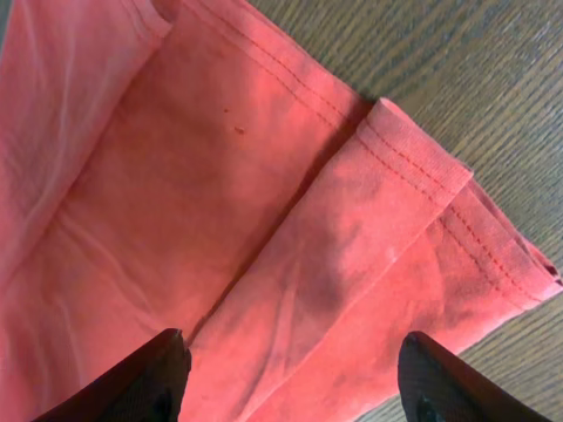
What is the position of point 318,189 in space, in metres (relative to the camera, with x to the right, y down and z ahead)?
(0.016, -0.009, 0.162)

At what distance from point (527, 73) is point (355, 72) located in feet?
0.194

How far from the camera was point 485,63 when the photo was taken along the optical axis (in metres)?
0.129

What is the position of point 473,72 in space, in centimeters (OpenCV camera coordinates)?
(6.8, -4.9, 13.1)

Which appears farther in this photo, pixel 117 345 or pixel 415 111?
pixel 117 345

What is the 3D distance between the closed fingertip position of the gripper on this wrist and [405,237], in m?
0.078

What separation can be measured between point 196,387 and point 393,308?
0.136 m

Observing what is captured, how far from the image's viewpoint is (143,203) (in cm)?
21.4

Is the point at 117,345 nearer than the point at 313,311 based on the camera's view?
No

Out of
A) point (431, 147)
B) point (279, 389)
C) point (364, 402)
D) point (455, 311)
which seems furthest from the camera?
point (279, 389)

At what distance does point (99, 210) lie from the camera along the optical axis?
0.231m

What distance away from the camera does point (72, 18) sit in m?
0.206

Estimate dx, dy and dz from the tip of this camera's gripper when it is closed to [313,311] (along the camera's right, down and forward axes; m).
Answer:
(0.013, 0.013, 0.087)

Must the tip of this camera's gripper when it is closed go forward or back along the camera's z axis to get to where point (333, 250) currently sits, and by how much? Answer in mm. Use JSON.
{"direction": "forward", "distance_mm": 74}

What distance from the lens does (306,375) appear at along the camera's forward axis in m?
0.192

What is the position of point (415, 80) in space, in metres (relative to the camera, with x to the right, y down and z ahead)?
(0.050, -0.049, 0.140)

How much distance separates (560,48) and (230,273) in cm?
16.5

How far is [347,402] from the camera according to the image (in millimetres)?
185

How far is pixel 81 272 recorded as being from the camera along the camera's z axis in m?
0.253

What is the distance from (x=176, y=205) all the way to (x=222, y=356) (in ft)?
0.290

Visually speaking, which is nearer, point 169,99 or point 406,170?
point 406,170

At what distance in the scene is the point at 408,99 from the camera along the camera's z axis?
0.468 feet

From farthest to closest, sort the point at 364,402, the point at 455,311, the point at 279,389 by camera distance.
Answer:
1. the point at 279,389
2. the point at 364,402
3. the point at 455,311

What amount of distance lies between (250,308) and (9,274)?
0.211m

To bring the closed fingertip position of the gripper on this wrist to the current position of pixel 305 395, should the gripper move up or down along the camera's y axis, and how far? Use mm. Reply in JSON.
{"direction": "down", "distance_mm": 61}

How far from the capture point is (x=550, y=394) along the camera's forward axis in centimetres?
14.4

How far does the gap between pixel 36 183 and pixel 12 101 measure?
53mm
